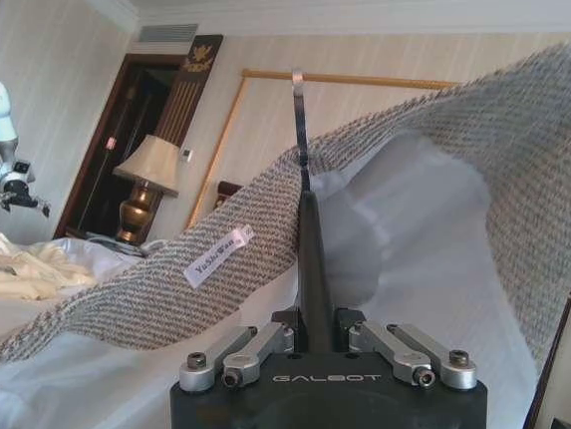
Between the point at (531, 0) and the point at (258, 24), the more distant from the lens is the point at (258, 24).
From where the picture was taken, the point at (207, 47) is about 3.05 metres away.
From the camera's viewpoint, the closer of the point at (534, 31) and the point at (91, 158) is the point at (534, 31).
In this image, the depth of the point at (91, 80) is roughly 3.50 metres.
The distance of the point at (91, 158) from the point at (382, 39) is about 2.66 metres.
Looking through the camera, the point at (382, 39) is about 2.30 metres away.
